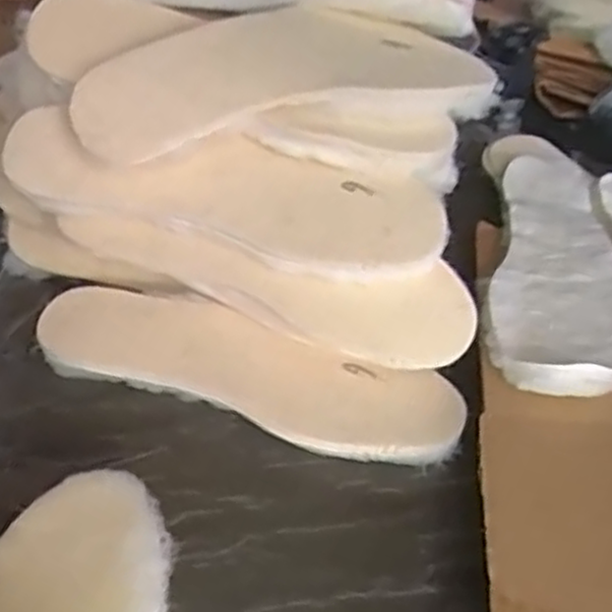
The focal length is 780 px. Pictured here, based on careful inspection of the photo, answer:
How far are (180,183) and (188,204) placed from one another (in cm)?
1.6

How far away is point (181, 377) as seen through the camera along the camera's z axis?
485 mm

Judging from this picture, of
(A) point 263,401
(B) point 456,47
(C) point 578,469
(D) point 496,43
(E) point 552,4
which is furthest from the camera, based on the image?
(E) point 552,4

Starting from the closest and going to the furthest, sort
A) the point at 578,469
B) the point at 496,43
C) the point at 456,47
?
1. the point at 578,469
2. the point at 456,47
3. the point at 496,43

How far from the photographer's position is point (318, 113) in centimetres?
48.0

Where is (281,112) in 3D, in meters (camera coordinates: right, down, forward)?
(-0.015, -0.117, 0.486)

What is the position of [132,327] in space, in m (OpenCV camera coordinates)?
(-0.112, 0.015, 0.508)

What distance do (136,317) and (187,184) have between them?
0.095 metres

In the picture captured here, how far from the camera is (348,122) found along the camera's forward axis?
0.477 meters

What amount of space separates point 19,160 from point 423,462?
0.310 m

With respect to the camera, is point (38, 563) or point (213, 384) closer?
point (38, 563)

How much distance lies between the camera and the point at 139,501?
406mm

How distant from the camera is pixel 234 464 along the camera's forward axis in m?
0.459

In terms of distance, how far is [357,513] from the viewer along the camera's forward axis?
1.411 feet

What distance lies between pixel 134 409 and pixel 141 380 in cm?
1.8

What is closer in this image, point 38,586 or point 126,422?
point 38,586

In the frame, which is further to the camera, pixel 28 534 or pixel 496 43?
pixel 496 43

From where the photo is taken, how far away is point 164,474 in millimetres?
452

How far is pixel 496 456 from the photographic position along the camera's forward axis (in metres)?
0.418

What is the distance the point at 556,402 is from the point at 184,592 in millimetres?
233

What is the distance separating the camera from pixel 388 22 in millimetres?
531

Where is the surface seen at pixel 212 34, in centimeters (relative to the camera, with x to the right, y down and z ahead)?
(-5.9, -17.4, 51.8)

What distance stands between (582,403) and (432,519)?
11.0 centimetres
